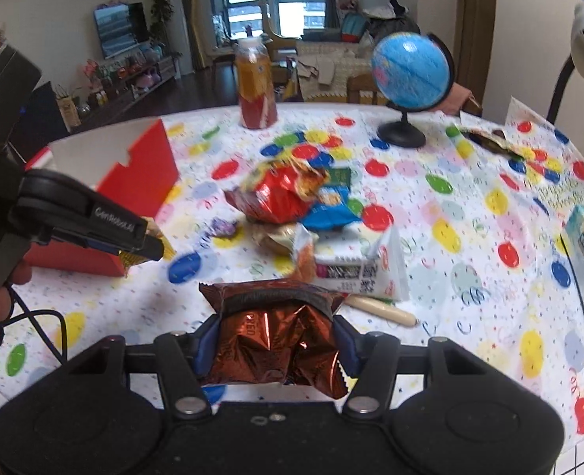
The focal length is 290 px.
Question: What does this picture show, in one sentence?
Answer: It shows a robot-style gripper grasping a shiny wrapped packet over a table with a colorful spotted cloth and assorted items.

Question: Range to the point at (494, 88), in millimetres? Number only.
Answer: 860

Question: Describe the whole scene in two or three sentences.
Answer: A black gripper holds a shiny brown foil packet above a table covered with a white cloth printed with colorful spots. More wrapped packets, a red box, a bottle and a small globe sit on the table, and a second black gripper reaches in from the left. A living area with a screen and seating is visible in the background.

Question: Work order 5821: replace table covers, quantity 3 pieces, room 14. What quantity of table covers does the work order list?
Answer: 3 pieces

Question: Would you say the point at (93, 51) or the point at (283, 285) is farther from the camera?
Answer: point at (93, 51)

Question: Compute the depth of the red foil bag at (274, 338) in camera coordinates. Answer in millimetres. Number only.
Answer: 124

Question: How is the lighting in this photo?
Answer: The scene is brightly and evenly lit, with highlights on the shiny wrappers.

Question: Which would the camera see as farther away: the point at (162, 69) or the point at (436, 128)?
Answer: point at (162, 69)

